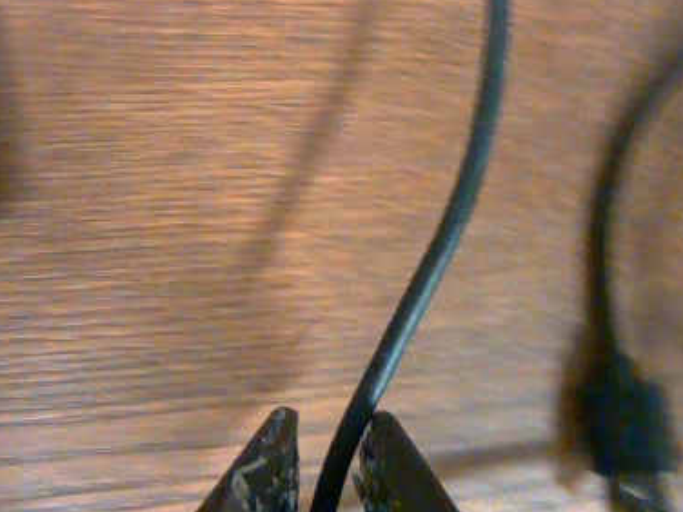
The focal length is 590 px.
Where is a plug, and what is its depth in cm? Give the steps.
Position in the image: (620, 400)
Endpoints: (590, 457), (671, 443)
Apparent size = √((671 − 590)² + (457 − 443)²) = 82 px
Actual size ≈ 1.8 cm
Distance = focal length × actual size / apparent size = 590 × 1.8 / 82 = 13.0 cm
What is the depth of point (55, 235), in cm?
11.8
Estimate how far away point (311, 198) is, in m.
0.123
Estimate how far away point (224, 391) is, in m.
0.119
